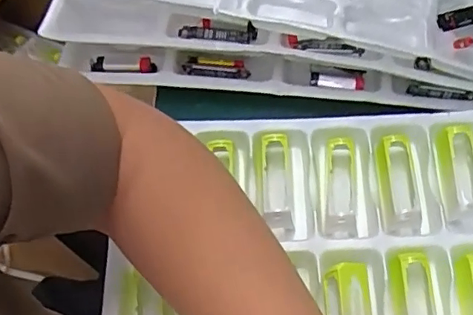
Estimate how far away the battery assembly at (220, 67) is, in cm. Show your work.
Edges: (181, 65), (250, 71)
Real size: about 7.1 cm
Size in the image = sqrt((250 - 181)^2 + (71 - 65)^2) = 69 px
Focal length: about 520 px
Depth = focal length * real size / size in the image = 520 * 7.1 / 69 = 53.5 cm
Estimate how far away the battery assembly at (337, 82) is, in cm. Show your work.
Edges: (310, 79), (364, 82)
Real size: about 5.7 cm
Size in the image = sqrt((364 - 310)^2 + (82 - 79)^2) = 54 px
Depth = focal length * real size / size in the image = 520 * 5.7 / 54 = 54.9 cm
